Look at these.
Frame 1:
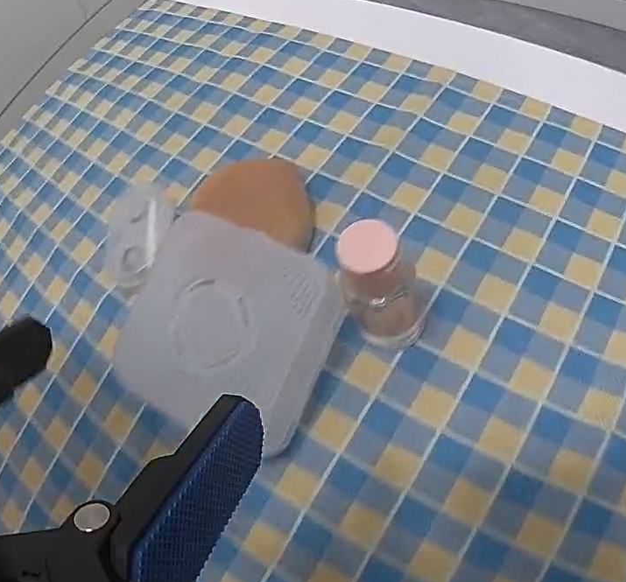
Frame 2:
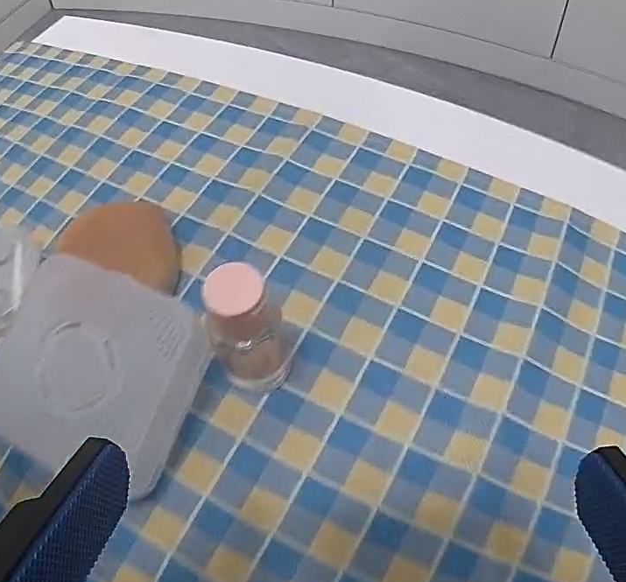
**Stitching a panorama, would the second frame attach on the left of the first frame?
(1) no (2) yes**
(1)

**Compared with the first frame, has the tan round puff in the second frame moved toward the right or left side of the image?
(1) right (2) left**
(2)

